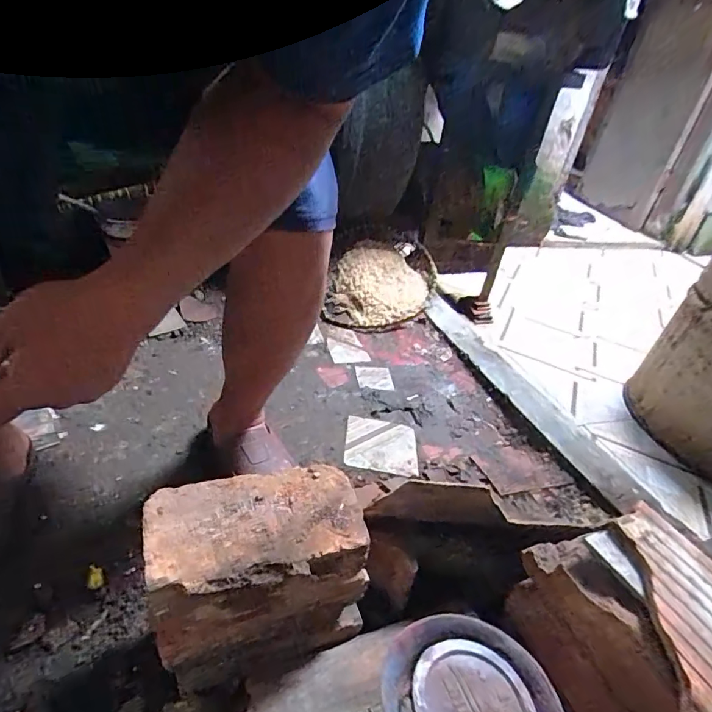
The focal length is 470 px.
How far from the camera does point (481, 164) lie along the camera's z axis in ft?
4.676

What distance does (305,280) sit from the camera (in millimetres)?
493

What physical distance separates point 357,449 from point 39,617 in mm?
505

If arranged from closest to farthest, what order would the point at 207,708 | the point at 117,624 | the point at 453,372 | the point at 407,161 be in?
the point at 207,708, the point at 117,624, the point at 453,372, the point at 407,161

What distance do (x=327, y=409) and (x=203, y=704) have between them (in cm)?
54.9

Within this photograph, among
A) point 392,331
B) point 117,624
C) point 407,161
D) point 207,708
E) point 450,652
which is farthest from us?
point 407,161

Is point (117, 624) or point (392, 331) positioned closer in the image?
point (117, 624)

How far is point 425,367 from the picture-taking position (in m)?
1.099

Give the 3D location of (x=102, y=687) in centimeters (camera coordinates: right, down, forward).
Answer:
(-25.9, 33.8, 43.5)

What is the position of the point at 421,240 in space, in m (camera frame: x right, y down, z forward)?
(0.181, -0.323, 1.391)

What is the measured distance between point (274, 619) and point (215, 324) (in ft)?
2.541

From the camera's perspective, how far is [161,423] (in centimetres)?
79.1

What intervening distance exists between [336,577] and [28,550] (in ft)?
1.312

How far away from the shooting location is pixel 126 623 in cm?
50.2

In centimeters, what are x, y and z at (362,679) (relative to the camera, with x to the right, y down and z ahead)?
(0.6, 32.4, 44.5)

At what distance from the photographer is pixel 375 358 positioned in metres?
1.094

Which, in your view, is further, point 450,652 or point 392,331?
point 392,331

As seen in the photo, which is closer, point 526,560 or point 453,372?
point 526,560

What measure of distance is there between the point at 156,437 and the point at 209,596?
18.53 inches

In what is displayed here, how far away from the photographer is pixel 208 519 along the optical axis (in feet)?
1.274

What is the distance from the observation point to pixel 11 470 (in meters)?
0.568

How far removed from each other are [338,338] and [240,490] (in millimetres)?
725

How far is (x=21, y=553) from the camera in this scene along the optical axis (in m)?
0.519
